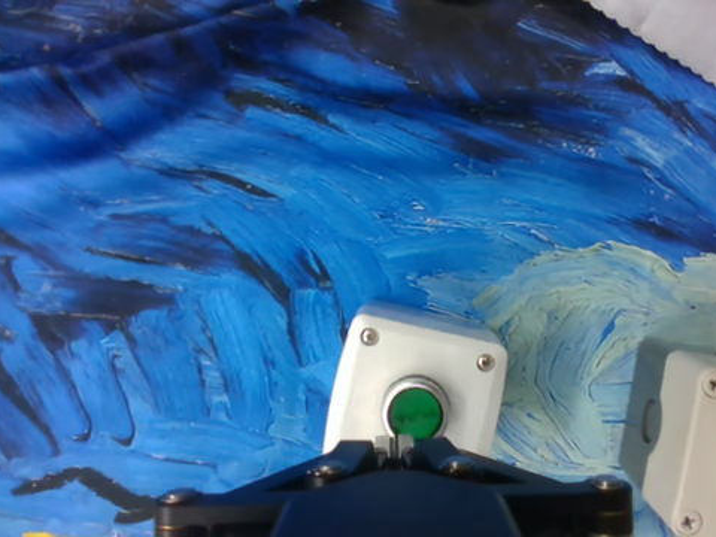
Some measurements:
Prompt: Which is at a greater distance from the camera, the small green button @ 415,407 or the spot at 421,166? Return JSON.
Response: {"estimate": "spot at 421,166"}

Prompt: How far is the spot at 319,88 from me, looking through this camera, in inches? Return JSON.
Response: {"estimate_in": 14.3}

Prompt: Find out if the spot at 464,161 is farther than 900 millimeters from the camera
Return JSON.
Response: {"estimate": false}

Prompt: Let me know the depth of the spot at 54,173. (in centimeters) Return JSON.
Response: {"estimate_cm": 37.8}

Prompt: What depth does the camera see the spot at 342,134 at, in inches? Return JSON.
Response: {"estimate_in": 14.3}

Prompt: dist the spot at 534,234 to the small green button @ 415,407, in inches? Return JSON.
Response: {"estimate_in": 5.0}

